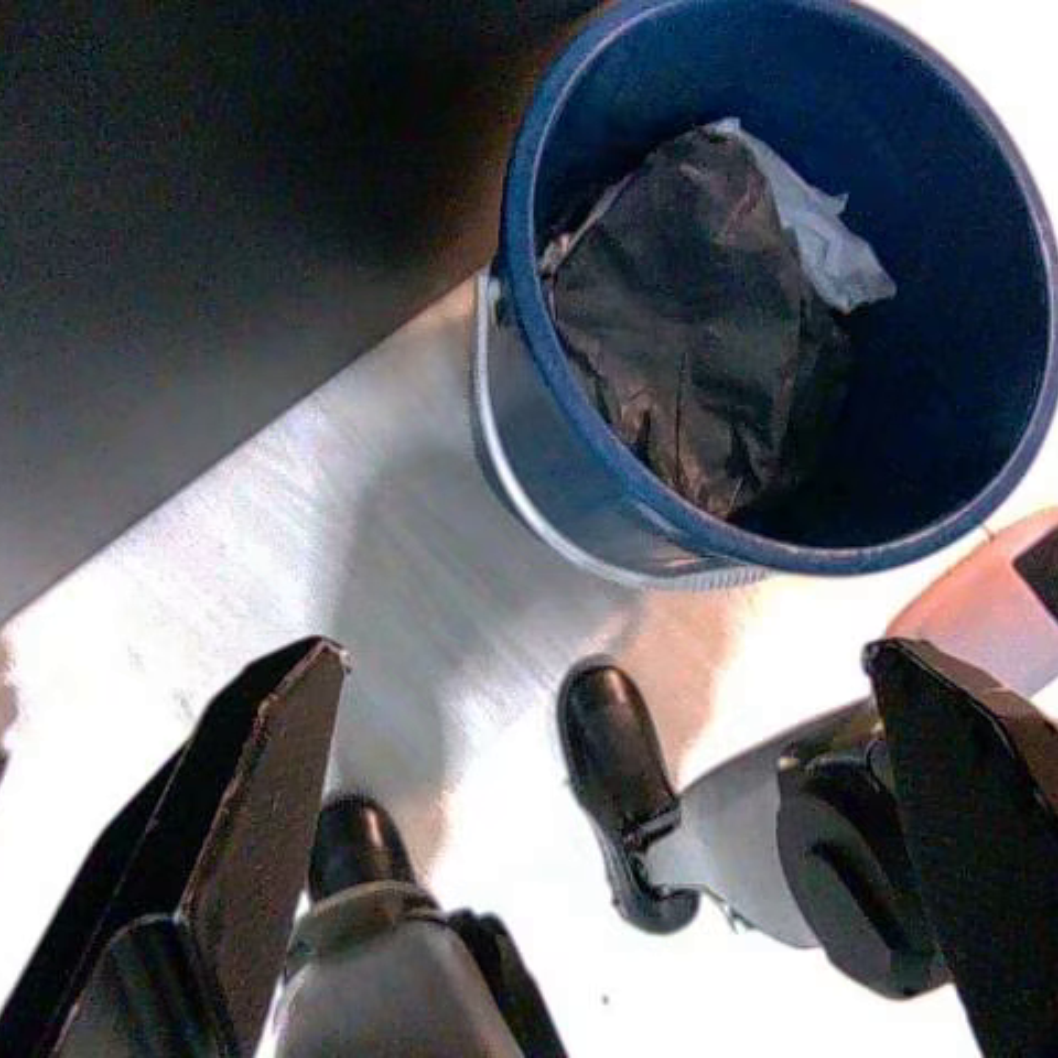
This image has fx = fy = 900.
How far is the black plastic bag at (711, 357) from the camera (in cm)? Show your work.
Physical size ~ 21.1 cm
Edges: (623, 185), (784, 498)
Size in pixels = sqrt((784 - 623)**2 + (498 - 185)**2) = 352 px
Distance from the camera = focal length * physical size / size in pixels = 900 * 21.1 / 352 = 53.9 cm
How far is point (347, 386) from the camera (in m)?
0.643
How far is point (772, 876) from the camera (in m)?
0.376
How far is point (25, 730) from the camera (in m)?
0.550
